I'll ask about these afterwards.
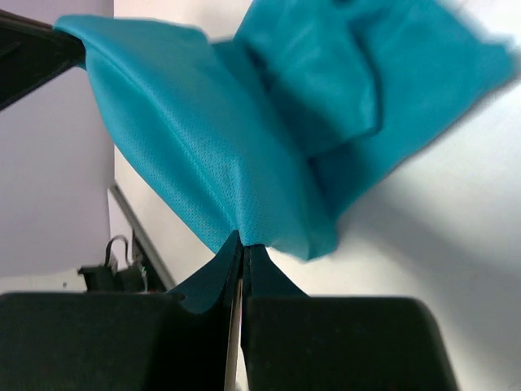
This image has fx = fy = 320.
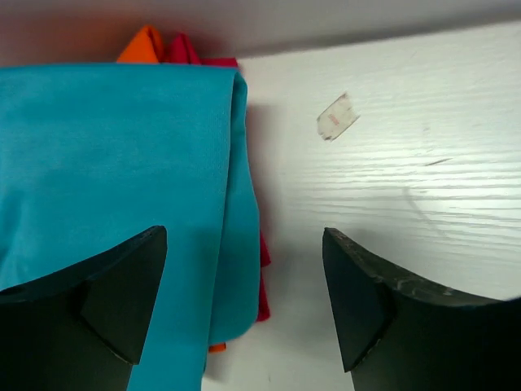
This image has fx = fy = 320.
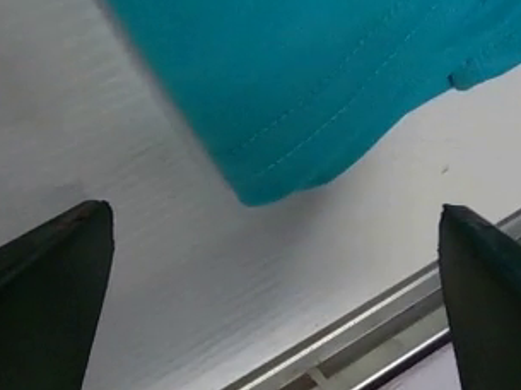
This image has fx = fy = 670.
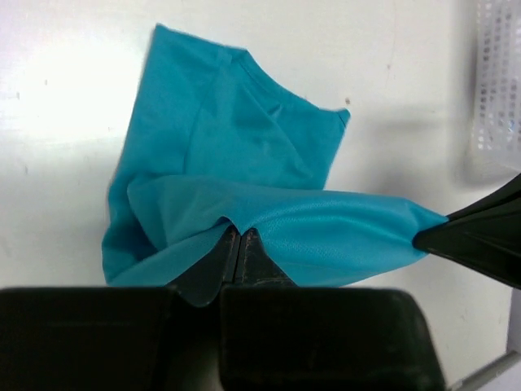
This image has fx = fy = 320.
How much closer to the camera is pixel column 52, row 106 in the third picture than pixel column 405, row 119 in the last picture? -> 247 mm
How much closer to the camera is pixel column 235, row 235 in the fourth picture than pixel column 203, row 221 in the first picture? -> 26 mm
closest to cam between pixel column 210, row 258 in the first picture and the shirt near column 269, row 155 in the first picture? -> the shirt near column 269, row 155 in the first picture
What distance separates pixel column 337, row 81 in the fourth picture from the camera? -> about 345 mm
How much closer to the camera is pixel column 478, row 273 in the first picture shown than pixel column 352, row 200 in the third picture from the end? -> 35 mm
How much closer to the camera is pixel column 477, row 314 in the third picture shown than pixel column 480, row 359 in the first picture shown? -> 74 mm
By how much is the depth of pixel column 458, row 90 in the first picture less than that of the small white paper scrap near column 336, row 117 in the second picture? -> 53 mm
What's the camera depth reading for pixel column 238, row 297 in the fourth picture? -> about 36 mm
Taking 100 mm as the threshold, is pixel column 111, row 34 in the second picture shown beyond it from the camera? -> yes
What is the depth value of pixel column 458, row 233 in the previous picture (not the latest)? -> about 128 mm
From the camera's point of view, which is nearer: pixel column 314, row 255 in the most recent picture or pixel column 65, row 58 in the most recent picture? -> pixel column 314, row 255 in the most recent picture
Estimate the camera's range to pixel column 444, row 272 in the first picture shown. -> about 198 mm
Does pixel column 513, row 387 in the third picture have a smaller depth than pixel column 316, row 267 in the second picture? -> yes
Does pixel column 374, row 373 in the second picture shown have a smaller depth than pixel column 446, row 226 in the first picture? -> yes
